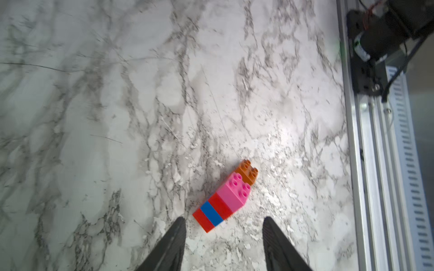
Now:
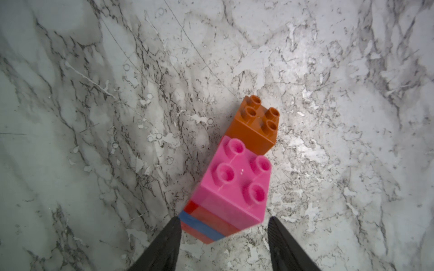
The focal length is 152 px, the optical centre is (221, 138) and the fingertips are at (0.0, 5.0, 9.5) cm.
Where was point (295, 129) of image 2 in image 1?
[265, 182]
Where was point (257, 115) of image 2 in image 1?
[248, 169]
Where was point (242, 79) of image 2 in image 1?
[243, 150]
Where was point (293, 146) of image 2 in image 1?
[263, 192]
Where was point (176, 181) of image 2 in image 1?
[195, 194]
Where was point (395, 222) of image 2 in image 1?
[315, 257]
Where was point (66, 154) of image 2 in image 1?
[140, 160]
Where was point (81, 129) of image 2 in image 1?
[154, 150]
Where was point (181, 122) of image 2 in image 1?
[208, 162]
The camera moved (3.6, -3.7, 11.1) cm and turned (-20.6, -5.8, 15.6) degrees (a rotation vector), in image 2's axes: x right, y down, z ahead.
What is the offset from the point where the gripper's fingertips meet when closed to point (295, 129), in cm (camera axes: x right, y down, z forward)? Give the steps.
Same point in image 1: (265, 182)
Lens distortion: small, but non-square pixels can throw off triangulation
Estimated depth ~ 12.9 cm
Right of the camera = (x - centre x) * depth / focal length = (295 - 221) * 12.9 / 152 = 6.3 cm
Down from the camera = (y - centre y) * depth / focal length = (129 - 138) * 12.9 / 152 = -0.8 cm
Offset = (right, down, depth) - fingertips = (6.3, -0.8, 12.9) - (0.0, 5.0, 9.5) = (6.3, -5.8, 3.4) cm
Is that point where the fingertips would close? no
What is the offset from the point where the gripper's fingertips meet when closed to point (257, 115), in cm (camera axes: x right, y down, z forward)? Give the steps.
Same point in image 1: (248, 169)
Lens distortion: small, but non-square pixels can throw off triangulation
Estimated depth ~ 10.4 cm
Right of the camera ~ 2.5 cm
Down from the camera ~ -1.4 cm
Offset = (right, down, depth) - fingertips = (2.5, -1.4, 10.4) - (0.0, 5.0, 9.5) = (2.5, -6.4, 0.9) cm
Is that point where the fingertips would close? no
